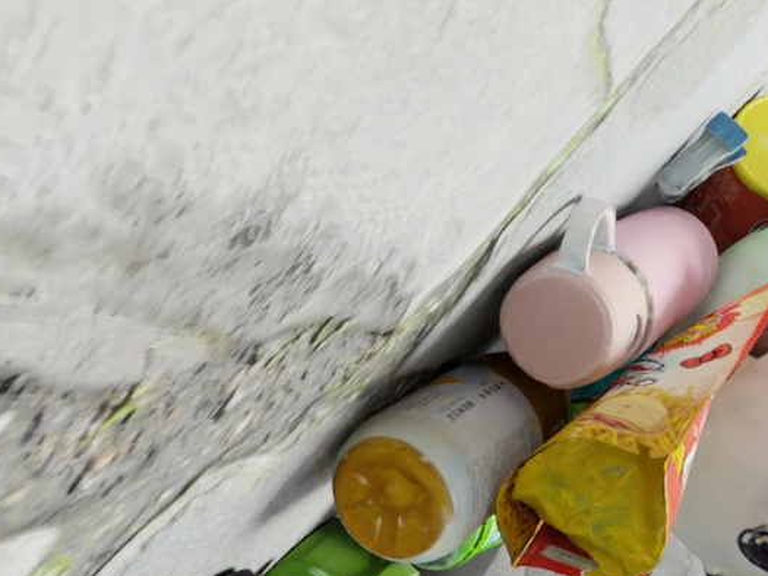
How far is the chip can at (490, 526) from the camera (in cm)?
79.6
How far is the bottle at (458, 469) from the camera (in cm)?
64.4
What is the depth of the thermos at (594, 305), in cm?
67.3
